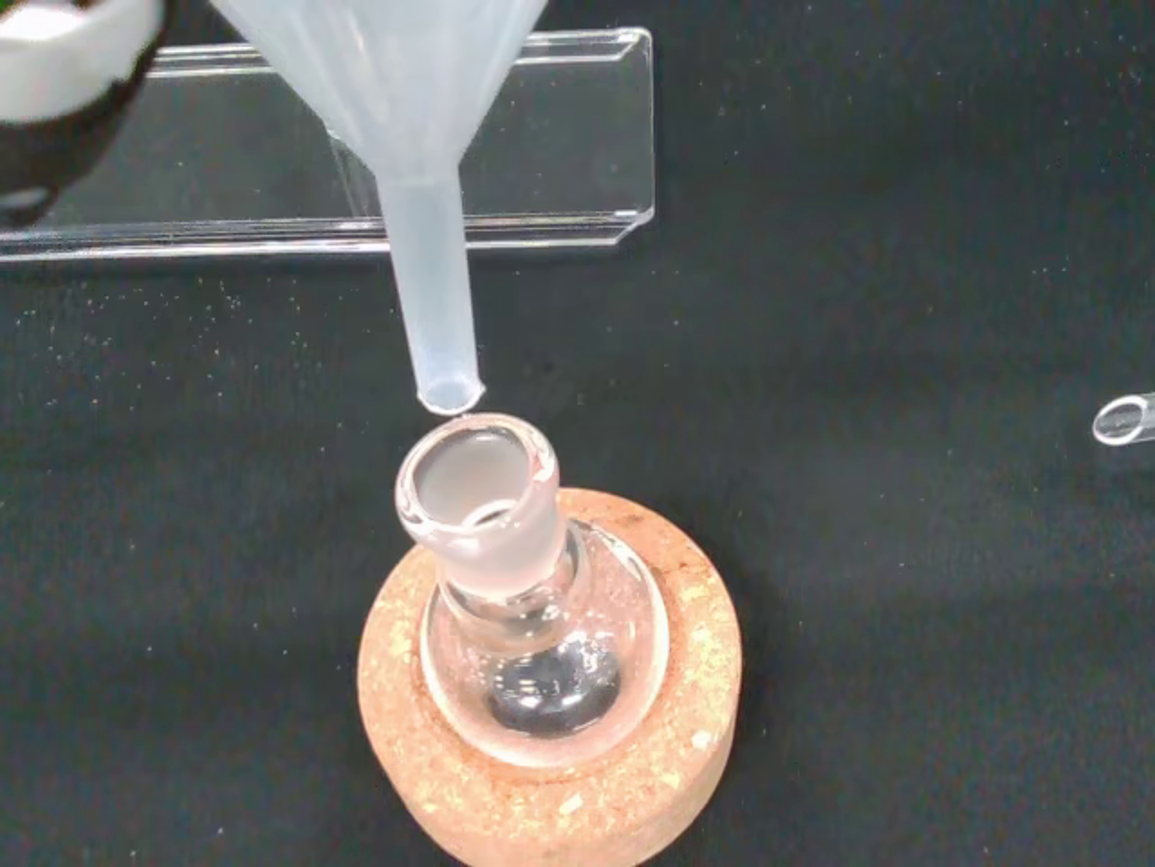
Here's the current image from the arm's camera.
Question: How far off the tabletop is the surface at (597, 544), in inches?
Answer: 2.0 in.

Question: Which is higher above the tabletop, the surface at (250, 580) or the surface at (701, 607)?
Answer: The surface at (701, 607).

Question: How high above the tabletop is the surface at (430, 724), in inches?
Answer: 1.2 in.

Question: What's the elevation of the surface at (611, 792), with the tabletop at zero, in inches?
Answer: 1.2 in.

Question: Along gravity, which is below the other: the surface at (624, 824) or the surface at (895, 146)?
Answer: The surface at (895, 146).

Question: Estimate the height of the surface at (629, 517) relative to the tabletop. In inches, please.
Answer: 1.2 in.

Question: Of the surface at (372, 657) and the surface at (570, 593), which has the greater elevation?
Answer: The surface at (570, 593).

